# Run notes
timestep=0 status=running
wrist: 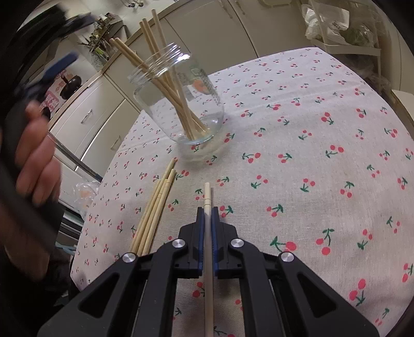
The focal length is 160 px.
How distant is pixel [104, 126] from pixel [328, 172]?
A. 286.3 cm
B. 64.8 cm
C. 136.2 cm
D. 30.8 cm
C.
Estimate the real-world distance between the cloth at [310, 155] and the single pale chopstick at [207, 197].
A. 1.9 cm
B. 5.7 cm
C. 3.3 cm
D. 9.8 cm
D.
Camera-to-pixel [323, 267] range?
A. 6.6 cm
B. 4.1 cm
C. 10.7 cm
A.
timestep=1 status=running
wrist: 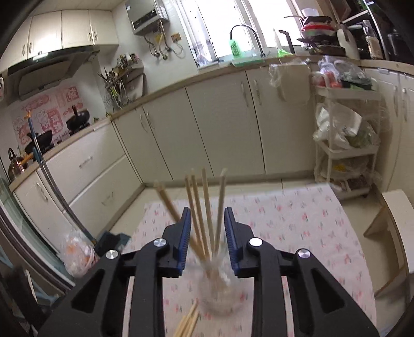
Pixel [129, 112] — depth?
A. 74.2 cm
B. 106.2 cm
B.
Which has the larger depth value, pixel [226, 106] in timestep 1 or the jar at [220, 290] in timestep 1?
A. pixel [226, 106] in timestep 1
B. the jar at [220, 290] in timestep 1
A.
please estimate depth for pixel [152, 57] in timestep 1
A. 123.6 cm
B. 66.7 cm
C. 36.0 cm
A.
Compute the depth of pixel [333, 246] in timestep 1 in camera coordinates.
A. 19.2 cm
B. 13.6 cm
A.
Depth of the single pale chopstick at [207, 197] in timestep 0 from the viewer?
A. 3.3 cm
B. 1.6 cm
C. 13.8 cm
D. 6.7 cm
C.
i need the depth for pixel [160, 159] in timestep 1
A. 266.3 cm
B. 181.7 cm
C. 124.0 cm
C.
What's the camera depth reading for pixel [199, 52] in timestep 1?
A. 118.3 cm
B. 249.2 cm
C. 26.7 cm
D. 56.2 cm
A.
